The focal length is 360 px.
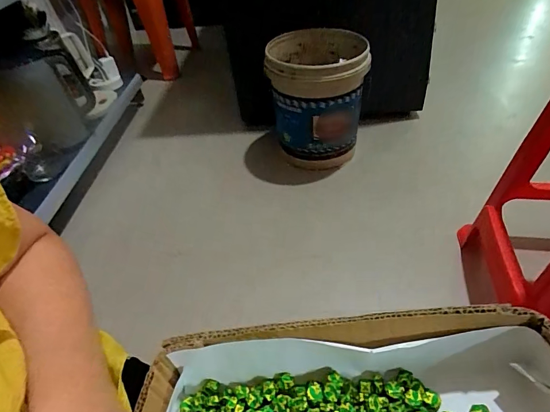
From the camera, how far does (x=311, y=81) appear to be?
85.3 centimetres

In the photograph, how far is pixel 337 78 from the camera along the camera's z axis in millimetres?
838

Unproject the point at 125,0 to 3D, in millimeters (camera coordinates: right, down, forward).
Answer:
(-718, -992, 1784)

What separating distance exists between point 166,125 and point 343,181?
901mm

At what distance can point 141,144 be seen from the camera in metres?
1.22

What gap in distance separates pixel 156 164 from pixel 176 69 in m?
0.72

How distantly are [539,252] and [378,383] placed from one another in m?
0.70

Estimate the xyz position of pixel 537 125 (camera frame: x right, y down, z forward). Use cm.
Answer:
(45.8, -14.1, 61.1)

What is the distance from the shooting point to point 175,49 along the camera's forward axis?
1743mm

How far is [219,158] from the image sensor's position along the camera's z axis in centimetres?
113.5

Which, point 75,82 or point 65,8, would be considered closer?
point 75,82

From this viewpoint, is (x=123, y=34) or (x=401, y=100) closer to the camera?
(x=401, y=100)

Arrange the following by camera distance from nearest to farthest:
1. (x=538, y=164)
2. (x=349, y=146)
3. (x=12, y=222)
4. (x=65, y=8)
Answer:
(x=12, y=222) < (x=538, y=164) < (x=349, y=146) < (x=65, y=8)

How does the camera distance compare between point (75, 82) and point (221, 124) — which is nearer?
point (75, 82)

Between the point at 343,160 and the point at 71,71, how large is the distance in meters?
0.81

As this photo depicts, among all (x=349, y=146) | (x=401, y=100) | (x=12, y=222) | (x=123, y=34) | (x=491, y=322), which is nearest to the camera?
(x=12, y=222)

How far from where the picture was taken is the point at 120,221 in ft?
3.42

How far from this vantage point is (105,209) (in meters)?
1.08

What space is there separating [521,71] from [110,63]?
5.167ft

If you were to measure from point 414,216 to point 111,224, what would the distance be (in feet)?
2.70

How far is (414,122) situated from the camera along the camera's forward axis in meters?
1.13

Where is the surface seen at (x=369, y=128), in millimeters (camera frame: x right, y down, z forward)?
(299, -245, 1123)

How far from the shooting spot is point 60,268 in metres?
0.29
